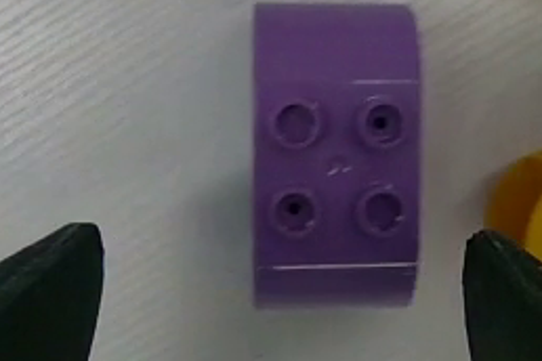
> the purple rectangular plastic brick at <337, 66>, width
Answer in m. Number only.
0.031
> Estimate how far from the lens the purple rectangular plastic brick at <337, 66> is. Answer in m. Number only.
0.152
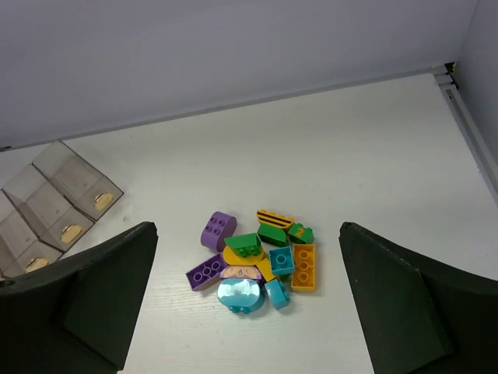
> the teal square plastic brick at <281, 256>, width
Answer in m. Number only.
0.031
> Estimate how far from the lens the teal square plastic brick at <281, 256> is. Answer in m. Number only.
0.418
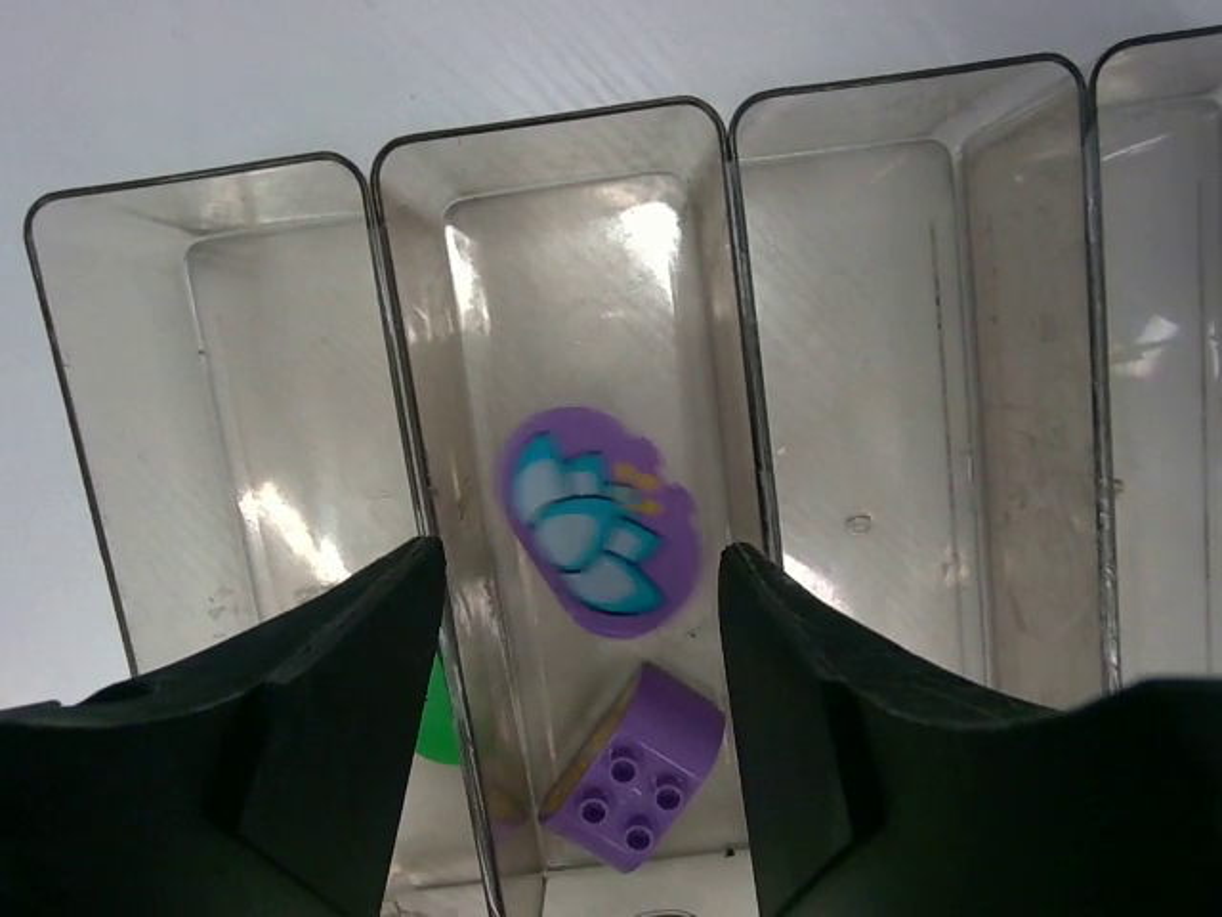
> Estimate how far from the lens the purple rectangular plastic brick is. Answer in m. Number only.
0.219
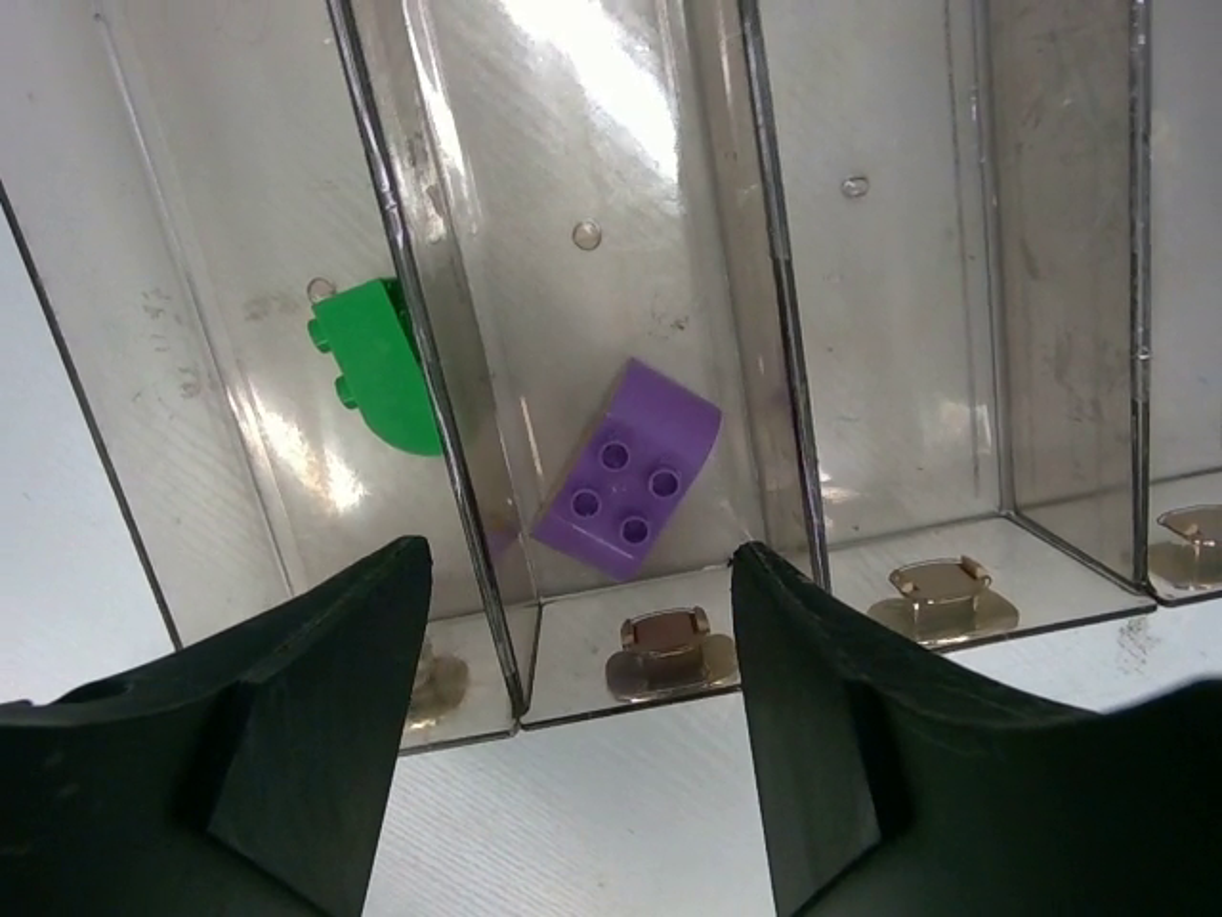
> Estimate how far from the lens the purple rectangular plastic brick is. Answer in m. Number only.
0.205
